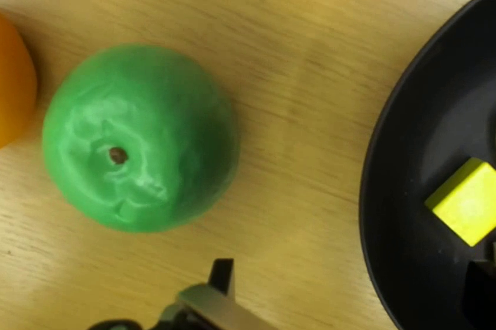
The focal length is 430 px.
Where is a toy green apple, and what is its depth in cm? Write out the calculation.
Pixel: (141, 144)
Edge pixels: (73, 72), (208, 207)
Size in pixels = sqrt((208 - 73)^2 + (207 - 72)^2) = 191 px
Actual size: about 7.3 cm
Distance = focal length * actual size / size in pixels = 430 * 7.3 / 191 = 16.4 cm
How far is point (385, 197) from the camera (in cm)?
20.2
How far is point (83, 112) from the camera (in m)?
0.153
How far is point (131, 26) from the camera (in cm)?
21.1
